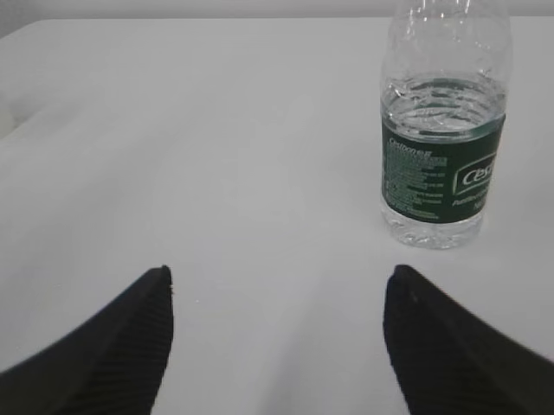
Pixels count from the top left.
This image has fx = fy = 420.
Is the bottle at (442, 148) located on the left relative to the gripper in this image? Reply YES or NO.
NO

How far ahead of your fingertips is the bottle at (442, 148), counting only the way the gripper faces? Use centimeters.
about 9.2 centimeters

